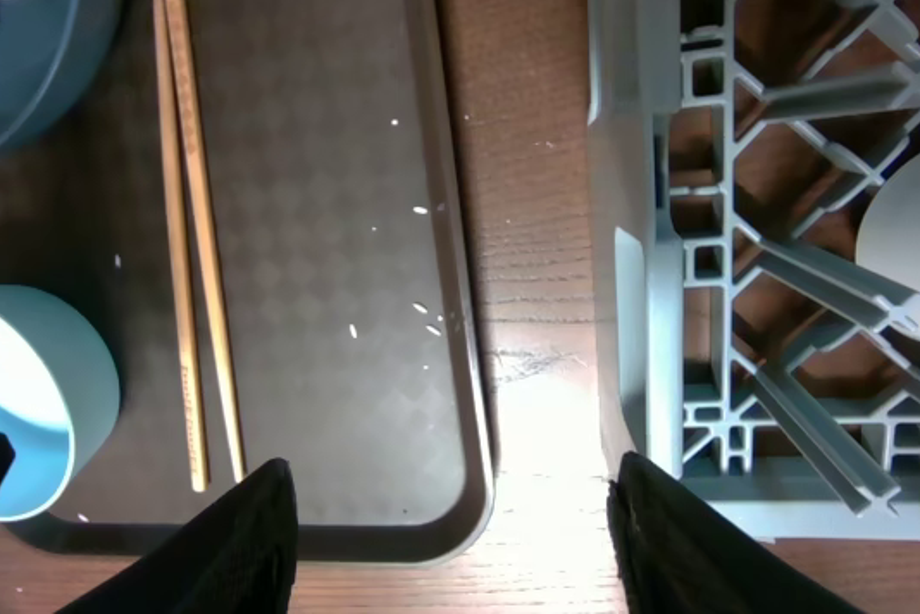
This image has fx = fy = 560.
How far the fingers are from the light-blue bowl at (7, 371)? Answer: 12.5 inches
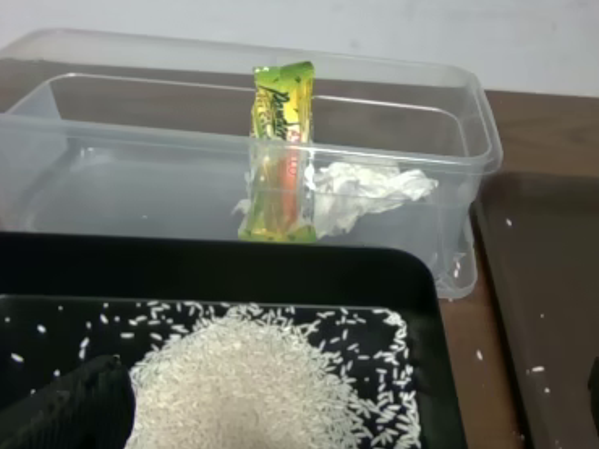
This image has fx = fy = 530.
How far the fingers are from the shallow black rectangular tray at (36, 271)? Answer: 10.9 inches
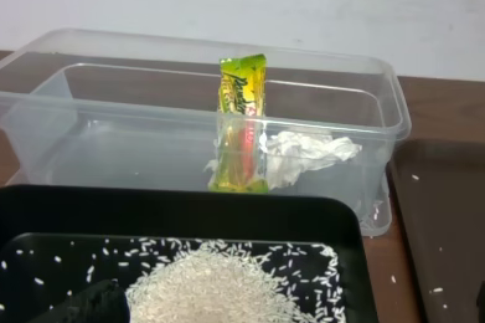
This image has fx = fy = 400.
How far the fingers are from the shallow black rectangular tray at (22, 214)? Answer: 11.3 inches
